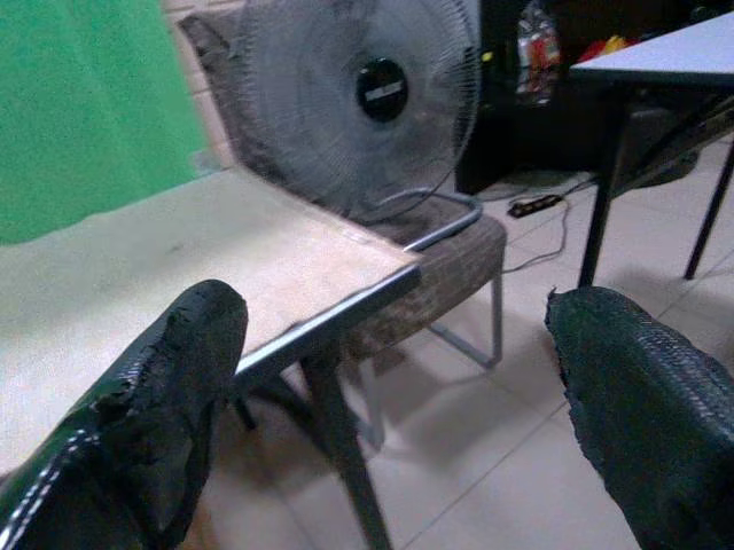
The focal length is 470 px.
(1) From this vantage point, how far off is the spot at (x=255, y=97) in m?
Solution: 0.656 m.
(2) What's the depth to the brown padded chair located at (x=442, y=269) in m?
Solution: 0.816 m.
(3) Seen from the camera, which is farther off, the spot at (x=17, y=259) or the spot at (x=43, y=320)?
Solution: The spot at (x=17, y=259).
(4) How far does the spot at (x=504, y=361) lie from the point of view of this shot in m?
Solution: 1.095 m.
